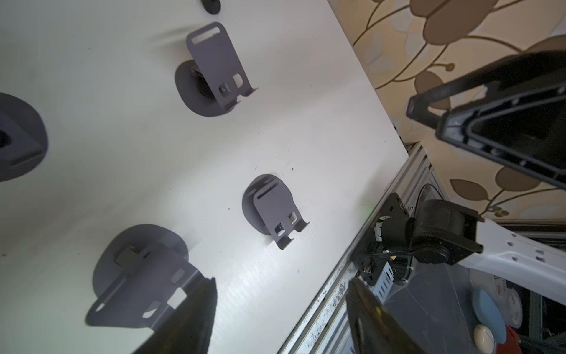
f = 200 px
Tell me how wide the grey round-based metal phone stand at pixel column 270, row 210 is.
It measures about 91 mm.
How far away does the grey round-based metal phone stand at pixel column 270, row 210 sit from the point where this was shot?
About 286 mm from the camera.
